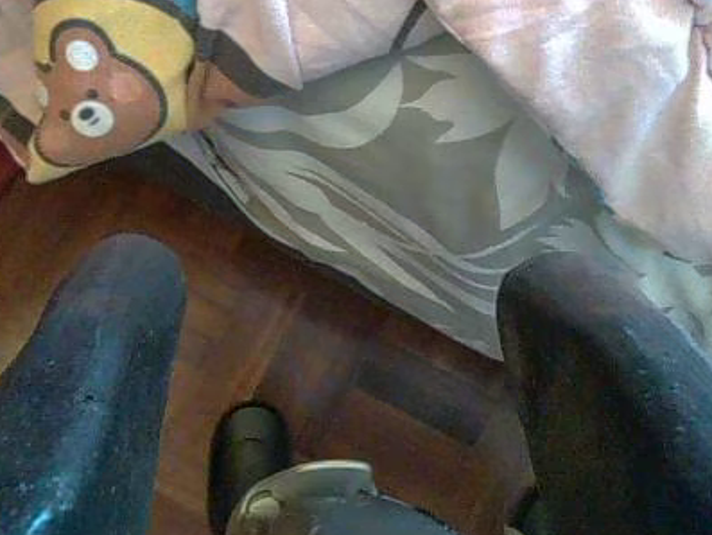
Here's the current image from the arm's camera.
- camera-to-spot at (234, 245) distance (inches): 25.2
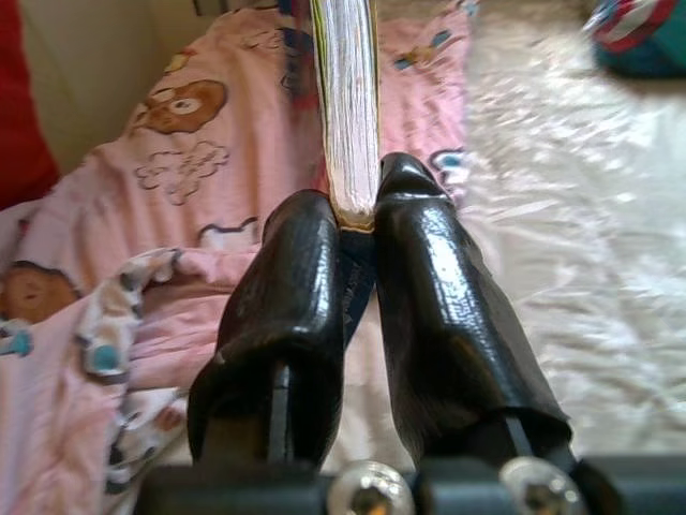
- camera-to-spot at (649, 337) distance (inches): 18.2
